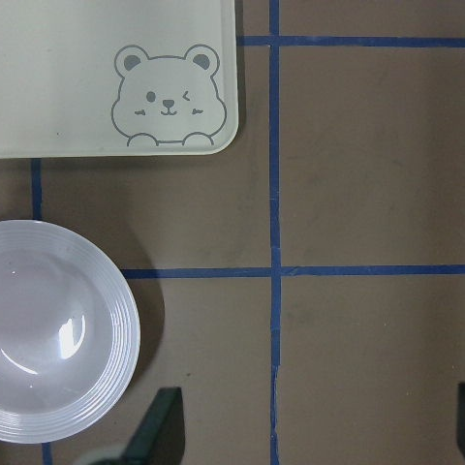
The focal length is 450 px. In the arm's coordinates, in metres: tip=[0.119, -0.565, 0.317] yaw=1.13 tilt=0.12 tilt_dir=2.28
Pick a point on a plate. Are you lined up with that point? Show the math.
Plate: at (56, 324)
Going straight down, the gripper lands at: (282, 285)
Error right in the picture ≈ -0.236 m
Error up in the picture ≈ -0.033 m
Picture right, in the arm's axes = (cos(yaw), sin(yaw)) = (cos(1.13), sin(1.13)) = (0.427, 0.904)
Picture up, in the arm's axes = (-sin(yaw), cos(yaw)) = (-0.904, 0.427)
Move = error right * picture right + error up * picture up = -0.236 * (0.427, 0.904) + (-0.033) * (-0.904, 0.427) = (-0.071, -0.227) m
New position = tip + move = (0.119, -0.565) + (-0.071, -0.227) = (0.048, -0.792) m
Length of the move = sqrt((-0.071)^2 + (-0.227)^2) = 0.238 m
Lined up (within 0.02 m)? 0.238 >= 0.02, so no
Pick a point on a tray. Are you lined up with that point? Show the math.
Tray: at (80, 77)
Going straight down, the gripper lands at: (282, 285)
Error right in the picture ≈ -0.198 m
Error up in the picture ≈ 0.218 m
Picture right, in the arm's axes = (cos(yaw), sin(yaw)) = (cos(1.13), sin(1.13)) = (0.427, 0.904)
Picture up, in the arm's axes = (-sin(yaw), cos(yaw)) = (-0.904, 0.427)
Move = error right * picture right + error up * picture up = -0.198 * (0.427, 0.904) + 0.218 * (-0.904, 0.427) = (-0.282, -0.086) m
New position = tip + move = (0.119, -0.565) + (-0.282, -0.086) = (-0.163, -0.651) m
Length of the move = sqrt((-0.282)^2 + (-0.086)^2) = 0.295 m
Lined up (within 0.02 m)? 0.295 >= 0.02, so no
